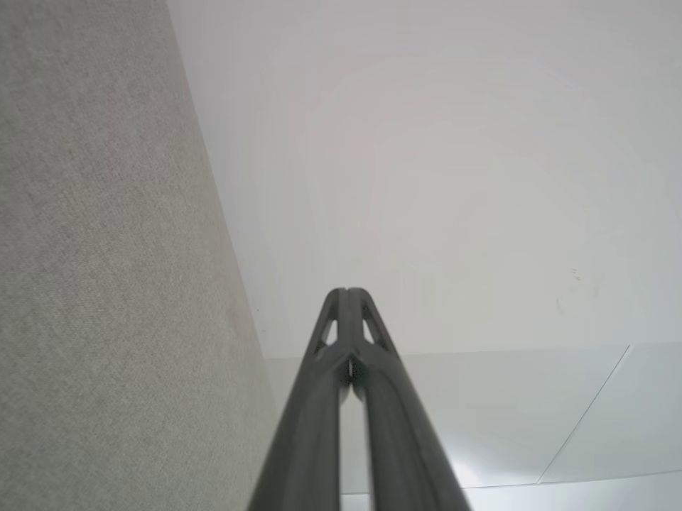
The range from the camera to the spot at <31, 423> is 0.159 m.
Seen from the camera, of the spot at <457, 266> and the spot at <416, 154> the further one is the spot at <457, 266>.
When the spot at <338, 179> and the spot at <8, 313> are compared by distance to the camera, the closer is the spot at <8, 313>.
